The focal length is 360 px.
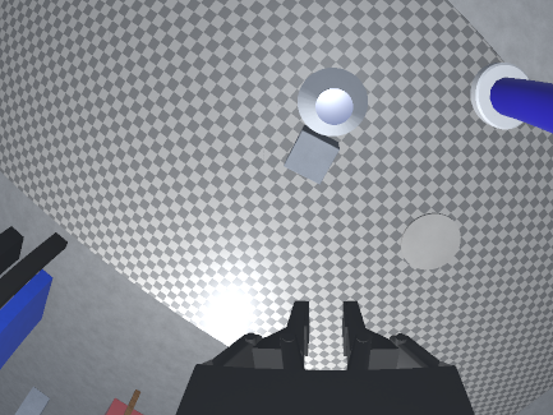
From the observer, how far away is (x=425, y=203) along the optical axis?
0.464m

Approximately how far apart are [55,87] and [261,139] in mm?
338

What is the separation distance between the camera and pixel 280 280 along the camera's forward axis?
535 mm

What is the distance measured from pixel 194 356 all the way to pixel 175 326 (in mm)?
206

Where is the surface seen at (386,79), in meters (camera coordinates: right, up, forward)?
(0.132, 0.162, 0.413)

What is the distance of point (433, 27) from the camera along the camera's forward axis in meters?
0.379

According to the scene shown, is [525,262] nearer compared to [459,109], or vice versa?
[459,109]

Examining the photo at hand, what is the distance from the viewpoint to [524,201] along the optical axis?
1.441 feet

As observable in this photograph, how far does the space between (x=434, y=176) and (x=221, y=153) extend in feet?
0.945

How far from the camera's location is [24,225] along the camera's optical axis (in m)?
1.508

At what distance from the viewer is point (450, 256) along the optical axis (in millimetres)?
483

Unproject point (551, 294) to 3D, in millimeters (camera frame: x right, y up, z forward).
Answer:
(484, -146, 488)

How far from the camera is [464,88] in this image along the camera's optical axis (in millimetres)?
400

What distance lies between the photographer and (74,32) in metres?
0.431

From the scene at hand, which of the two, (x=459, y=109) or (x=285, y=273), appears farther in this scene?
(x=285, y=273)

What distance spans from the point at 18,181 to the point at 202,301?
1.318 feet
